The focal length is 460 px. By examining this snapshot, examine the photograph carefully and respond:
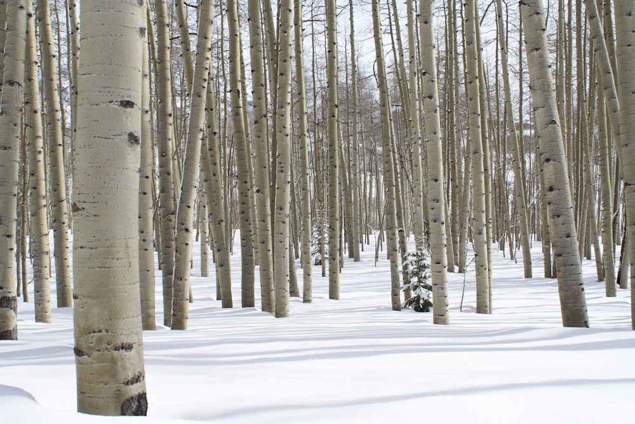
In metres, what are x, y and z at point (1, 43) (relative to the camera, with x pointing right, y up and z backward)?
(-2.62, 1.40, -3.84)

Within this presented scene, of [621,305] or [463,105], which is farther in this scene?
[463,105]

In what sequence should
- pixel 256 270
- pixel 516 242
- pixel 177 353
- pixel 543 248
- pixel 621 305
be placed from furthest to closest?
pixel 516 242 → pixel 256 270 → pixel 543 248 → pixel 621 305 → pixel 177 353

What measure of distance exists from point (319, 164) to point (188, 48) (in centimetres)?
715

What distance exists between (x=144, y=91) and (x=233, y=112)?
129cm

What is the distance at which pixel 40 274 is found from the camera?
4.61 meters

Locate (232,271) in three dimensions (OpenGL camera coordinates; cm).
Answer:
(-227, -160, -1240)

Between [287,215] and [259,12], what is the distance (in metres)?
2.23

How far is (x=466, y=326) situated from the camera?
416 centimetres

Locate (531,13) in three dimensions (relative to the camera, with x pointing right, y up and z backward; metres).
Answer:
(1.55, 1.44, -3.36)

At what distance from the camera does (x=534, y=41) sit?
338 centimetres

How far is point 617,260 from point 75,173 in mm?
11223

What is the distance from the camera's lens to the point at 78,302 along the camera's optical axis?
1.38 metres

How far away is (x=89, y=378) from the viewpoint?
1.36 m

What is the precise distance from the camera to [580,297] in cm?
340

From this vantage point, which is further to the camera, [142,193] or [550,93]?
[142,193]

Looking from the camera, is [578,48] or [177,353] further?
[578,48]

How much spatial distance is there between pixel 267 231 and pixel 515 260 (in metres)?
10.1

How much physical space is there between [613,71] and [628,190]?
3.69 metres

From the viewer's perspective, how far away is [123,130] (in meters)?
1.41

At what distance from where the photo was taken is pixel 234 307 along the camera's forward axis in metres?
6.06

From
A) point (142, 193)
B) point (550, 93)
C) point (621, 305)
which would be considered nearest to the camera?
point (550, 93)

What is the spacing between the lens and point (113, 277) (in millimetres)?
1377
